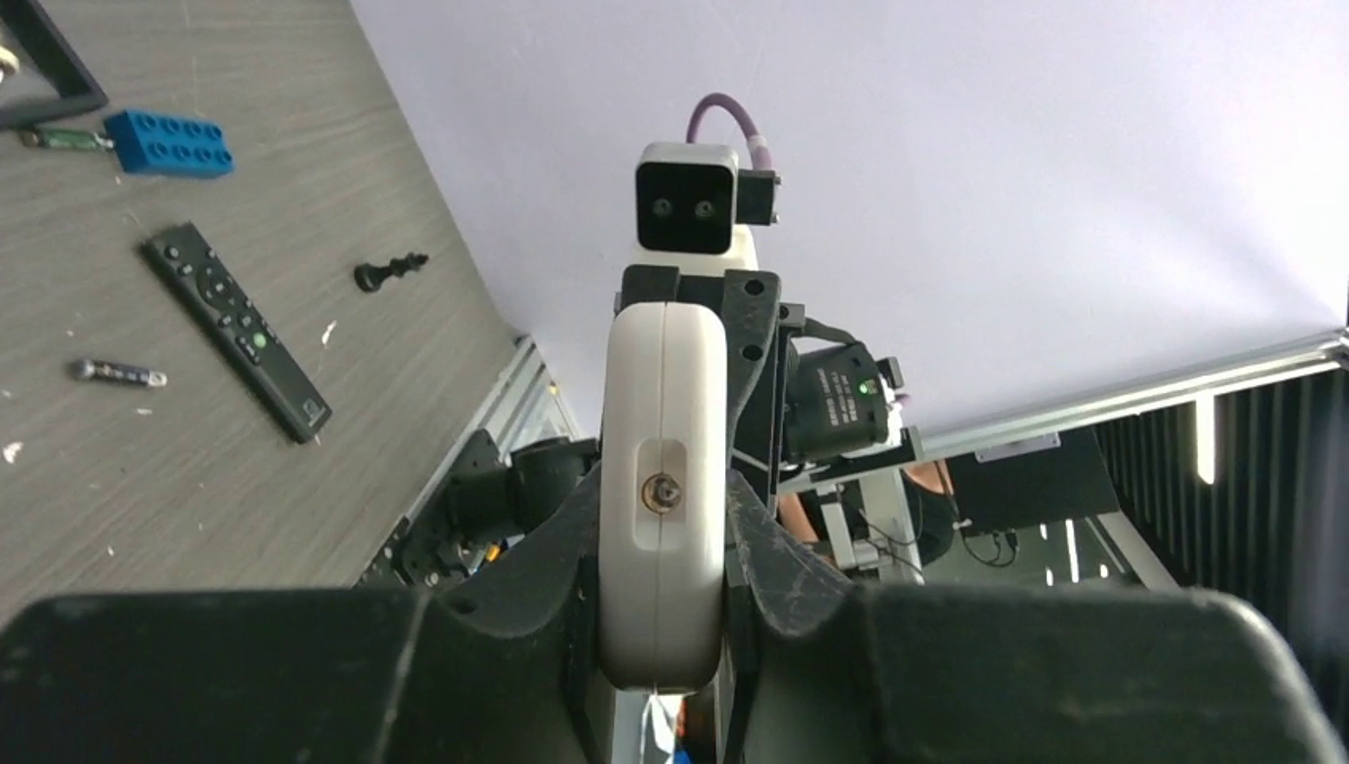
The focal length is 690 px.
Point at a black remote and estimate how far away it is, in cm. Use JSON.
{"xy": [241, 330], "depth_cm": 43.4}
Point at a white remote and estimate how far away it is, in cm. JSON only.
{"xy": [665, 400], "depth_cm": 9.2}
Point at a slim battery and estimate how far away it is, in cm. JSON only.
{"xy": [115, 374], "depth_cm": 35.5}
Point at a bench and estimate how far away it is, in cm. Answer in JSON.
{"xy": [161, 495], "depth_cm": 36.9}
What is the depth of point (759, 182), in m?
0.300
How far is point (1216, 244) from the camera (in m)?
0.754
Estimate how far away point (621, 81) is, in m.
0.721
